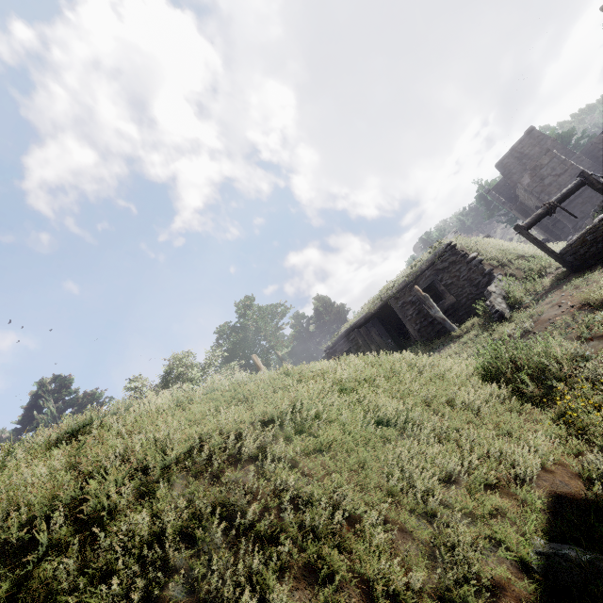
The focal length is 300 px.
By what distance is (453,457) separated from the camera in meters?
2.86

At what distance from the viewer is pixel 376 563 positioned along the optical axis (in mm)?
2020

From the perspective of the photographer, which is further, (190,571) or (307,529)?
(307,529)

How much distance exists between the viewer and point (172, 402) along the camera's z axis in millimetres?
3457

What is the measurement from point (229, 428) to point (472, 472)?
7.44 ft

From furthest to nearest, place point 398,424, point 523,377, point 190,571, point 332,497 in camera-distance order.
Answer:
point 523,377 > point 398,424 > point 332,497 > point 190,571

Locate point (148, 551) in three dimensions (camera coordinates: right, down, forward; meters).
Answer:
(-0.90, 1.46, 1.76)

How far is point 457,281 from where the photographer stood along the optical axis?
38.1 ft

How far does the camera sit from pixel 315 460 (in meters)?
2.74

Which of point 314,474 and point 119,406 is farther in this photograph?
point 119,406

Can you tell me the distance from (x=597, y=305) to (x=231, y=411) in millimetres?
6281

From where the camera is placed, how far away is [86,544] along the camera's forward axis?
1907mm

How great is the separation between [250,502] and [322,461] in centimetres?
74

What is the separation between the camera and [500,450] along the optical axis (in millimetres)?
3012

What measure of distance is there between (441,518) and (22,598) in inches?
107

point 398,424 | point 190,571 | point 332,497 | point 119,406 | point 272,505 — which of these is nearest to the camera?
point 190,571

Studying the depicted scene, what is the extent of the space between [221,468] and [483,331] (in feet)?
27.8

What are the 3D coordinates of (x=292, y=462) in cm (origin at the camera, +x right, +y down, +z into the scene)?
(-8, 144, 270)

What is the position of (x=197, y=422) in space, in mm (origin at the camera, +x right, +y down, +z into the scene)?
(-1039, 1209, 3010)

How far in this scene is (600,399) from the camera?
3.27 metres

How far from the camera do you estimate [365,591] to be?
187cm

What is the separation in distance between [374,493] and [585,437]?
231 centimetres
